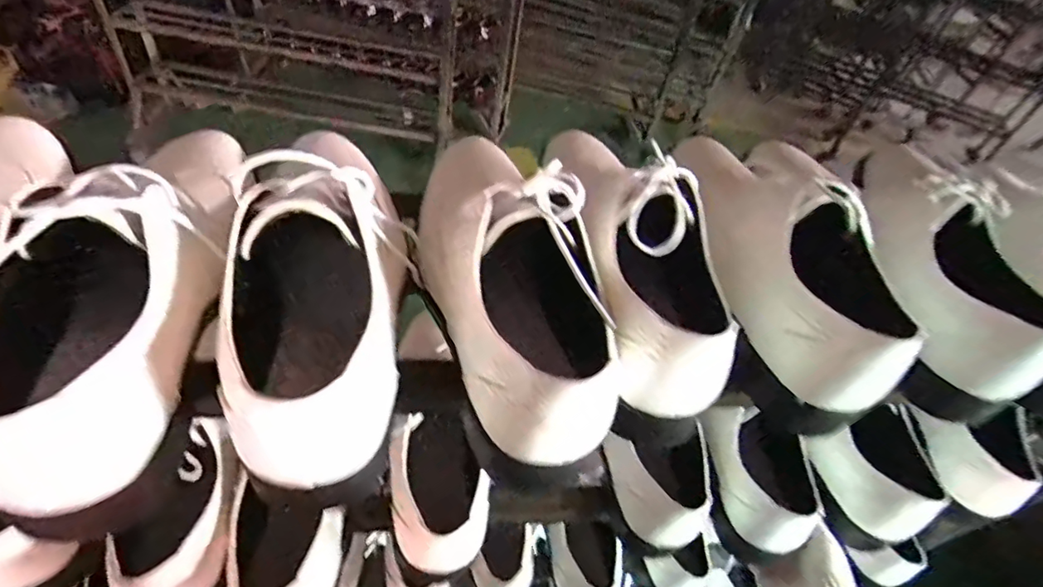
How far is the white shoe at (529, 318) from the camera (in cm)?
31.9
